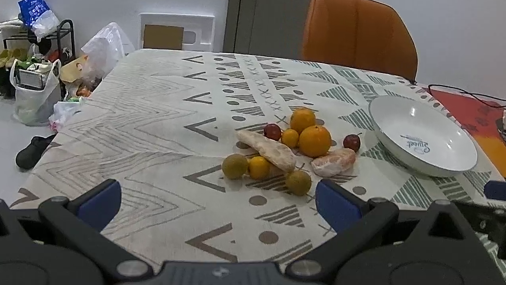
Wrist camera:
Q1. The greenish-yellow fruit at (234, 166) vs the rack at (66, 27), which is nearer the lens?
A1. The greenish-yellow fruit.

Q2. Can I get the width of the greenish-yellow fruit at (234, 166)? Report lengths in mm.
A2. Roughly 28 mm.

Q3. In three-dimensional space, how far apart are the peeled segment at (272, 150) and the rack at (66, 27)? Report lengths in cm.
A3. Roughly 184.0 cm.

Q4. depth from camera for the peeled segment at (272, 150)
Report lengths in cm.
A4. Roughly 32.5 cm.

